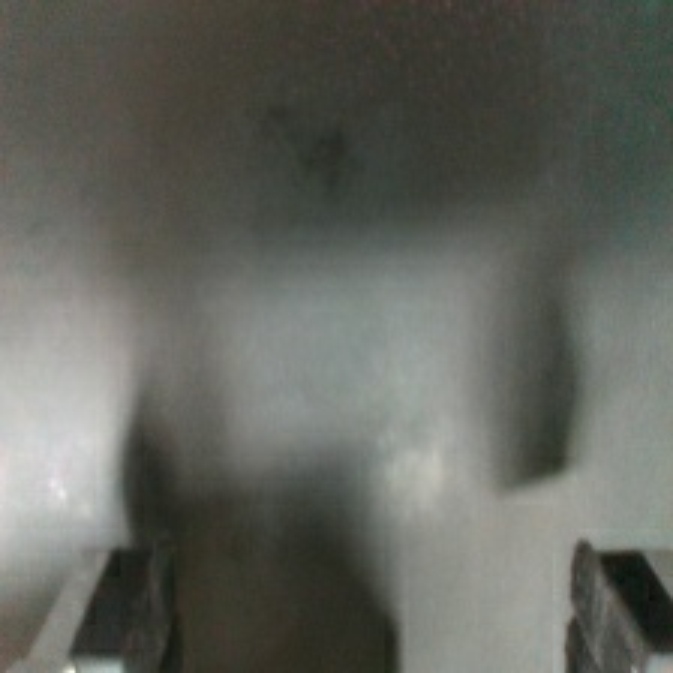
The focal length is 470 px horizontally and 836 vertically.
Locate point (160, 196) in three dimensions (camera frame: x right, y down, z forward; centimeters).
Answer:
(-2.7, -1.1, 7.1)

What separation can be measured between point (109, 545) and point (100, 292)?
2.8cm

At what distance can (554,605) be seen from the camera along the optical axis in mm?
102

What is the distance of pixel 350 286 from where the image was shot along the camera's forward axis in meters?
0.078

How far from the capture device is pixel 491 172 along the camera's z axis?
75mm

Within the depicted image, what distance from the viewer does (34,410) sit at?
0.254 ft

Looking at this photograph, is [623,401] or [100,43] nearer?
[100,43]

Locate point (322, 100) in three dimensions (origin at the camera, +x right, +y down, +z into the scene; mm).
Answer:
(-3, -19, 69)

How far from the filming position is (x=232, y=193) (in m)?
0.072

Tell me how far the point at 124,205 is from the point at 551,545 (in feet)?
0.285

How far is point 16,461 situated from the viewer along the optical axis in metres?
0.079

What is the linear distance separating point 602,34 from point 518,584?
61 millimetres

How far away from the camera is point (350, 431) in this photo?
85mm

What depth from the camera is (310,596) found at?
0.308ft

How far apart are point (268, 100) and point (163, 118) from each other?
15 millimetres

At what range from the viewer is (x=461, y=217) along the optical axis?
0.251 ft

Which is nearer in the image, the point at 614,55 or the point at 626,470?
the point at 614,55

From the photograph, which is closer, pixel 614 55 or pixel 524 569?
pixel 614 55

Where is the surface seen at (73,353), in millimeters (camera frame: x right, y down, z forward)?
(-42, 2, 76)

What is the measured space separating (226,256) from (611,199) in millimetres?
63

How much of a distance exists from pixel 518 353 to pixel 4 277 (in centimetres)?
8.3
